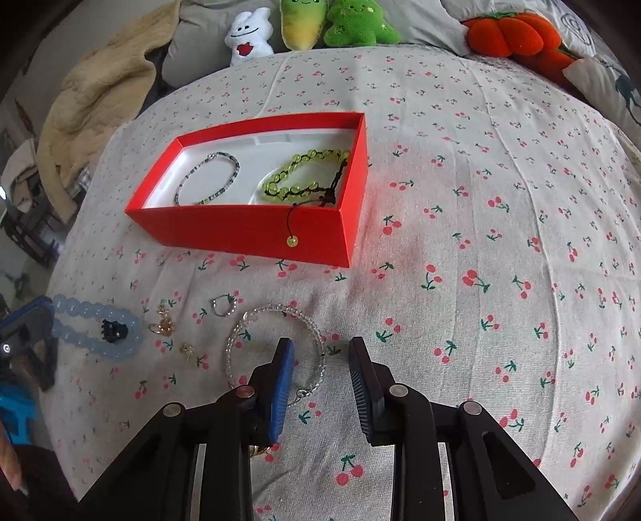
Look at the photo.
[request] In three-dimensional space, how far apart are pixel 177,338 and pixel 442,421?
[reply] It comes to 17.1cm.
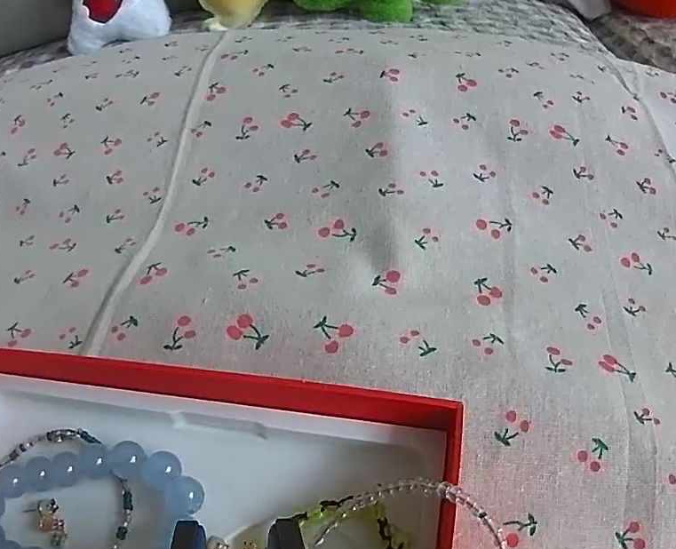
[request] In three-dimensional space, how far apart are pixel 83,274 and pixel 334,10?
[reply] It comes to 38.9cm.
